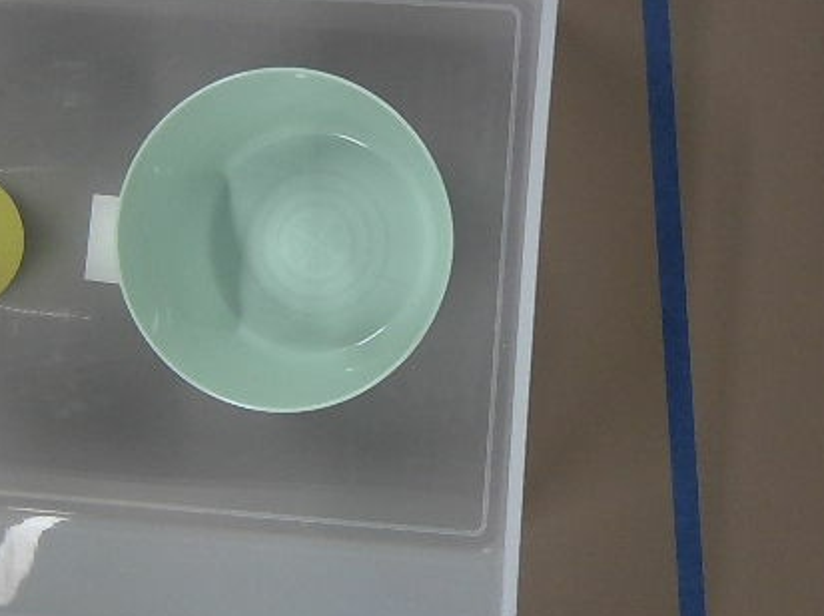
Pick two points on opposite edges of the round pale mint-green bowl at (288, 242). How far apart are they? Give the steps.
True size ≈ 12.2 cm
Opposite edges: (163, 362), (405, 119)
Size in the image = √((405 - 163)² + (362 - 119)²) = 343 px
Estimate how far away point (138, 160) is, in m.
0.32
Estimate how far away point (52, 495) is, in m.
0.38
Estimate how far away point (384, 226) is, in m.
0.36
